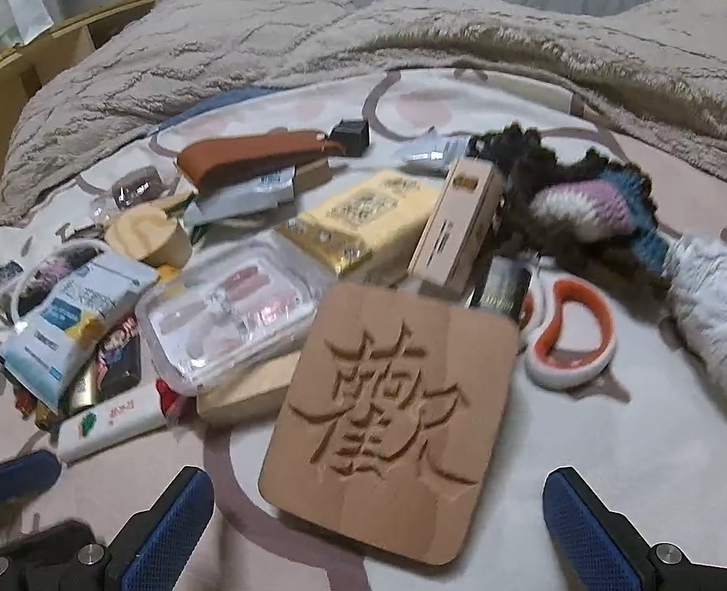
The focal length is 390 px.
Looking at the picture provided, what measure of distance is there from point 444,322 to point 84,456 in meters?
0.168

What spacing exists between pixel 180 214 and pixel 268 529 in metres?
0.195

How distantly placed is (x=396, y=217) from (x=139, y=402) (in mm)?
135

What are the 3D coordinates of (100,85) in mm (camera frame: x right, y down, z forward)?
(-391, -336, 425)

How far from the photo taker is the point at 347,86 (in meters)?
0.330

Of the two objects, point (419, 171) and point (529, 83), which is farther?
point (529, 83)

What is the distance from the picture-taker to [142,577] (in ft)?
0.186

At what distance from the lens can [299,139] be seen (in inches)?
9.71

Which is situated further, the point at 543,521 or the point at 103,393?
the point at 103,393

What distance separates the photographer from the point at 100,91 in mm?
421

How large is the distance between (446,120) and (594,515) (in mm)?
292

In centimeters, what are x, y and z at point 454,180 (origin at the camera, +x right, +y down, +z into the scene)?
(3.7, -4.8, 15.3)

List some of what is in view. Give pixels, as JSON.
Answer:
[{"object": "bed", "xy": [714, 482]}]

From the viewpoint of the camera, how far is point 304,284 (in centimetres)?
15.9

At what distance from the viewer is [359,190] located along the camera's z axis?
187 mm

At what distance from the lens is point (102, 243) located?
0.719ft

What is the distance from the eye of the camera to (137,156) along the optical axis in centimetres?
37.9
